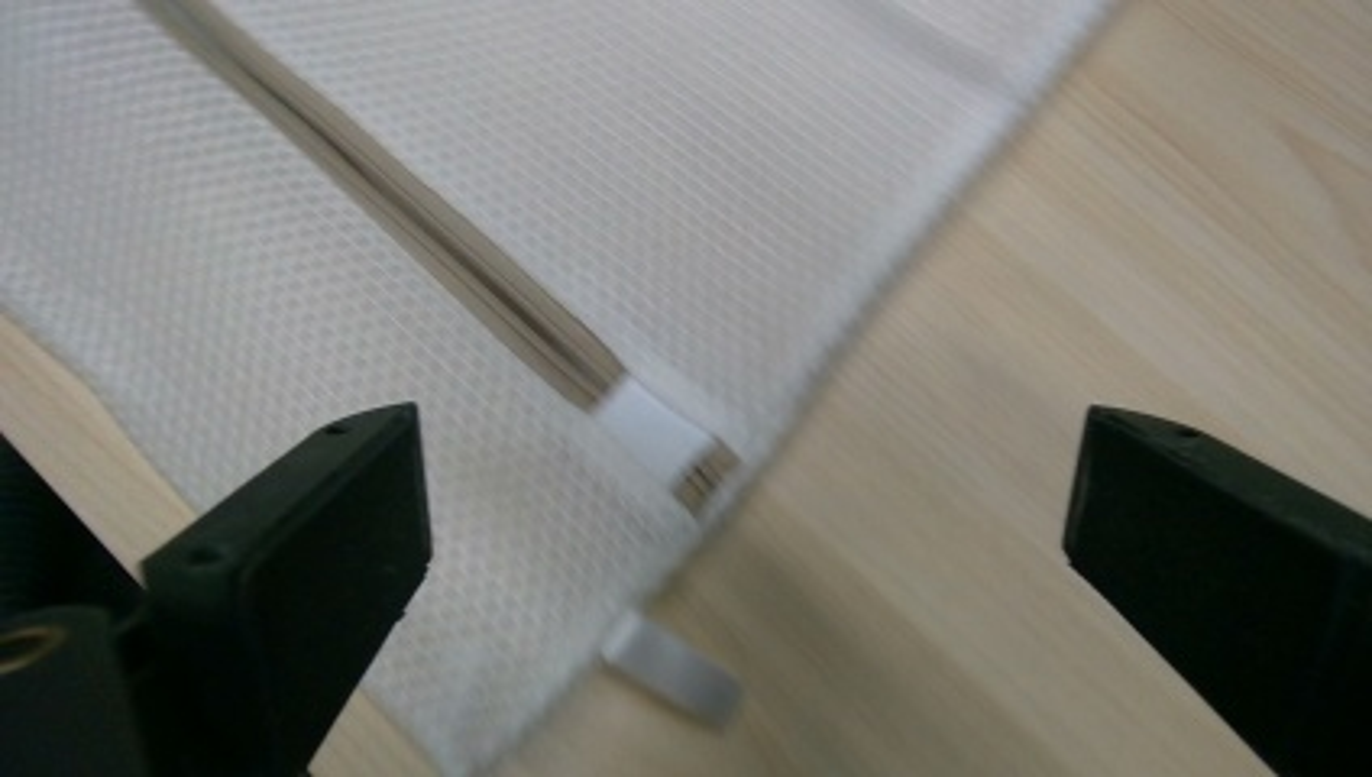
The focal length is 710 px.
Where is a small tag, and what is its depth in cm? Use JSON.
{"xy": [671, 668], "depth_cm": 14.8}
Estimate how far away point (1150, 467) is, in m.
0.080
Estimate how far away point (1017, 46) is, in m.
0.174
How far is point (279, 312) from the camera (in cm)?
16.3
